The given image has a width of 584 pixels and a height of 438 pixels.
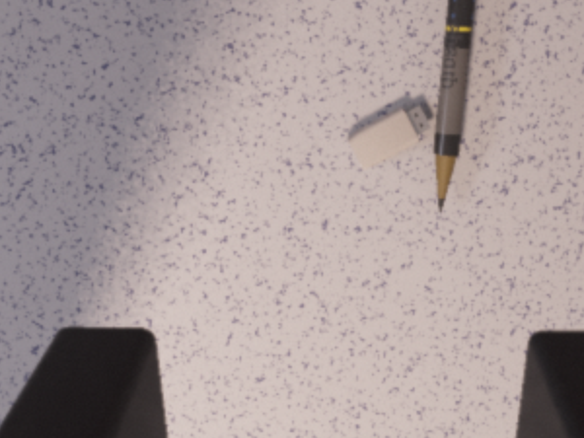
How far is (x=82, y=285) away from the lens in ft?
1.319

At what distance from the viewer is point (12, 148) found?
1.251 feet

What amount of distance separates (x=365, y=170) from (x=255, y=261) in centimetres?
7.9

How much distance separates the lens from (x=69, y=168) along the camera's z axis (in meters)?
0.385

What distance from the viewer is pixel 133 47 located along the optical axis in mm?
370

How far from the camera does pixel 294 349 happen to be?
417 millimetres

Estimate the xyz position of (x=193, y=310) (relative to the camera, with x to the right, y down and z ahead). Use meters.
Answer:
(-0.055, 0.051, 0.408)

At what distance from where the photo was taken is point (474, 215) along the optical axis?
1.313 feet

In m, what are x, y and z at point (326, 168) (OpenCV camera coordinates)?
(0.019, -0.028, 0.390)

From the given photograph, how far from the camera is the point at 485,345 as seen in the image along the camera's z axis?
42.1 centimetres

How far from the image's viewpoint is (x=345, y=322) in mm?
414
